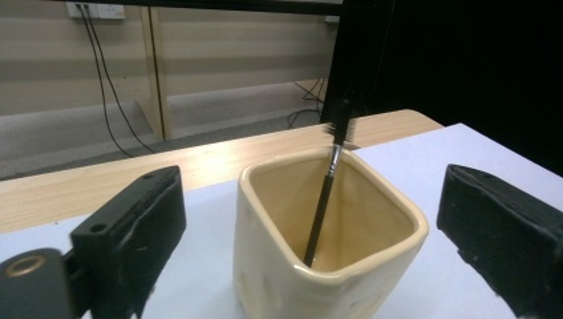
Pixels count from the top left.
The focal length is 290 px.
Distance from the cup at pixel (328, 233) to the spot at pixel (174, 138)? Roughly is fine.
Roughly 1430 mm in a straight line.
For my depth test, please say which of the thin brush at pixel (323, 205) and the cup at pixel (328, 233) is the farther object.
The cup, it's more distant.
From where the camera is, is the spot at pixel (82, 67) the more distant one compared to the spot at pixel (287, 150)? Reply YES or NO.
YES.
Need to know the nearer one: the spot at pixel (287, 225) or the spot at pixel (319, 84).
The spot at pixel (287, 225), by the look of it.
